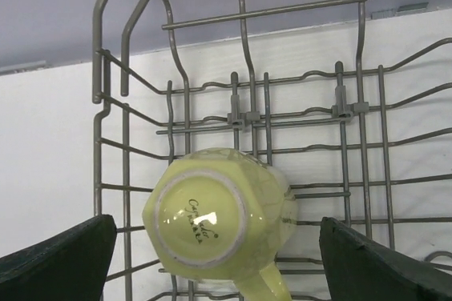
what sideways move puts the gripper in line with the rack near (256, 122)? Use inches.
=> 1.1 inches right
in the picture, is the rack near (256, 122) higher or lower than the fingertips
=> higher
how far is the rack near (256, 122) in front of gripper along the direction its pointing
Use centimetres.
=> 13.8 centimetres
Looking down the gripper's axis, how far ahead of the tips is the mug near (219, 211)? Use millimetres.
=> 13 millimetres
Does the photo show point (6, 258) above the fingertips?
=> no
